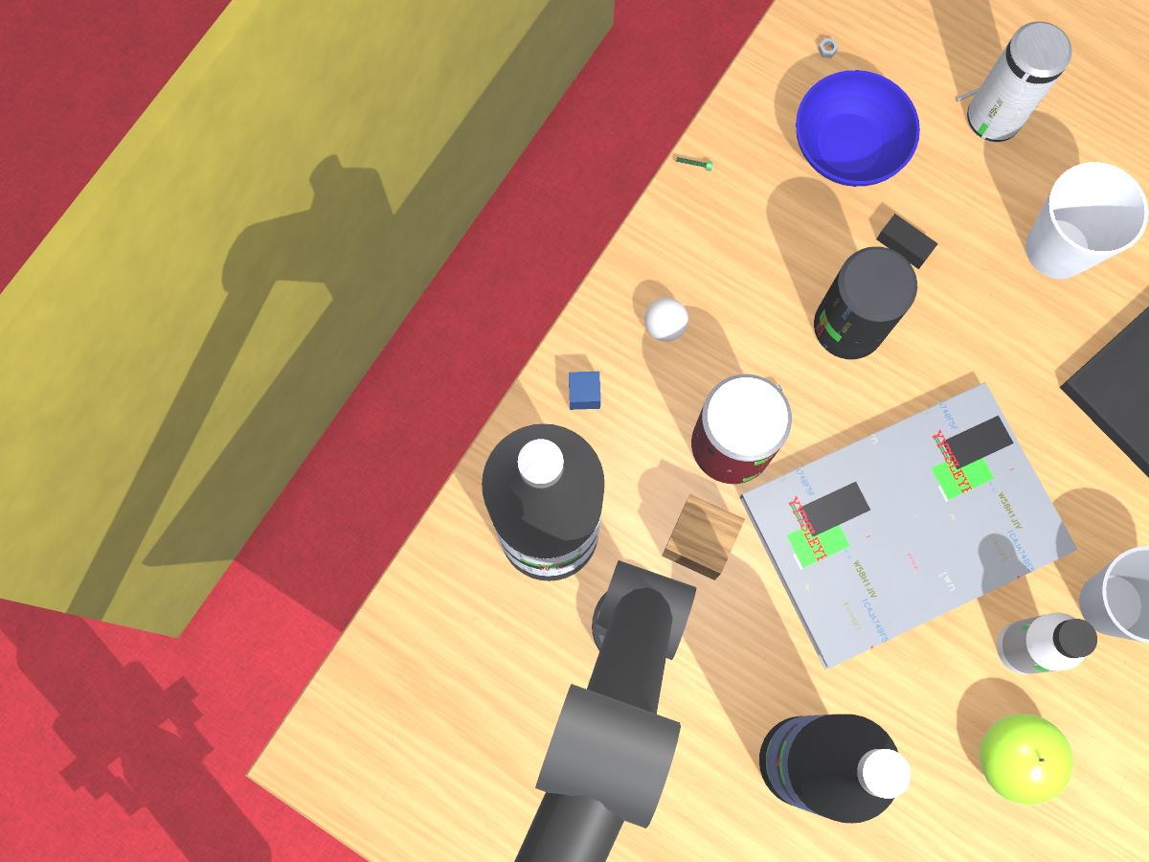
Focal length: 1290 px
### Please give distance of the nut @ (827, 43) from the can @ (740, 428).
approx. 17.2 inches

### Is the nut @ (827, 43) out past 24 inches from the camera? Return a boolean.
true

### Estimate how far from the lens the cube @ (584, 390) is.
approx. 45.1 inches

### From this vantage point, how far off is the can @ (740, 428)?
approx. 41.5 inches

